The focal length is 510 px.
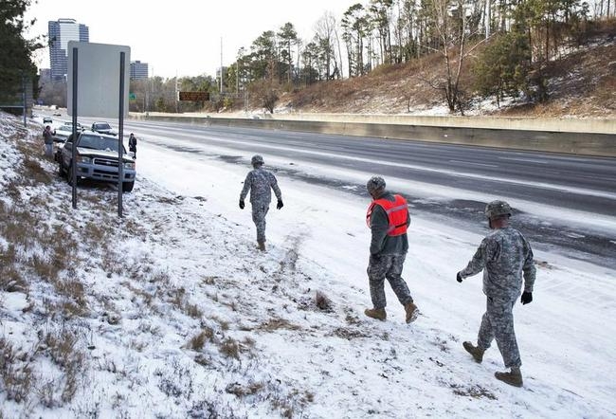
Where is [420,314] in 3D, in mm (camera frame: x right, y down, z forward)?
(1501, 1400, 6844)

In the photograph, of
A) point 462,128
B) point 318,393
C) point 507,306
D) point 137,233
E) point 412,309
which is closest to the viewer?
point 318,393

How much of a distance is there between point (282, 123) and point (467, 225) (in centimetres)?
4129

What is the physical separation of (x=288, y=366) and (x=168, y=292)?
2.11 meters

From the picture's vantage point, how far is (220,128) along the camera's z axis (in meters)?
54.9

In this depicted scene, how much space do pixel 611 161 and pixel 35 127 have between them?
119 feet

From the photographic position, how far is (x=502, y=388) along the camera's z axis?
504cm

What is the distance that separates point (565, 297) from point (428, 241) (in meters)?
3.25

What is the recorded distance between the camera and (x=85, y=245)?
7.41 meters

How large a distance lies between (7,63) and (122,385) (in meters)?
27.6

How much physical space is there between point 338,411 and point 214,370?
113 cm

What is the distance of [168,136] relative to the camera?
40719 millimetres

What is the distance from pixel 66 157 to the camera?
13.7 meters

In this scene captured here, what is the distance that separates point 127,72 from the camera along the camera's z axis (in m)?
10.8

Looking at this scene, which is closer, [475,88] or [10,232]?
[10,232]

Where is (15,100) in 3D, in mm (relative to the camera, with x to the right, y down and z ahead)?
(-24357, -9040, 42656)

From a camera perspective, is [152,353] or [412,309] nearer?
[152,353]

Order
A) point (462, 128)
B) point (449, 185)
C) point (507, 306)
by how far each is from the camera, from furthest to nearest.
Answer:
1. point (462, 128)
2. point (449, 185)
3. point (507, 306)

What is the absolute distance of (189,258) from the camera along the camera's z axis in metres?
8.11

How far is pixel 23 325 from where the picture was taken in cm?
429

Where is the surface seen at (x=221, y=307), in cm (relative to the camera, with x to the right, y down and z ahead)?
(-105, 118, 618)

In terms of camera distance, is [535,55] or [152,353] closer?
[152,353]

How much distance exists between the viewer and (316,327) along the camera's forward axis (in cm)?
596
